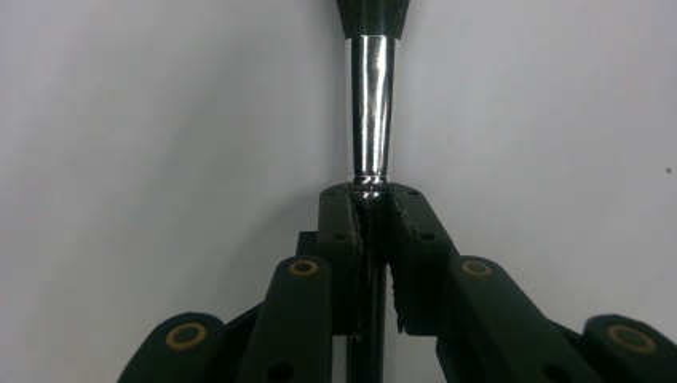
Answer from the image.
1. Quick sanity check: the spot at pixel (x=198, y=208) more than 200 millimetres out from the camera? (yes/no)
no
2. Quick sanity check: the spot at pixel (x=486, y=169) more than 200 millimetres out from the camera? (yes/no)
no
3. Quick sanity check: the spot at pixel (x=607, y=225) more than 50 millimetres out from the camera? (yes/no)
yes
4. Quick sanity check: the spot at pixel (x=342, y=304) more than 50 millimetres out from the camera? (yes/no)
yes
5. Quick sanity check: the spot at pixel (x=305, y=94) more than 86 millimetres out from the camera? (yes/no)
yes
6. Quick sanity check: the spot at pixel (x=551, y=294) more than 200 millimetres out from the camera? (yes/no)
no
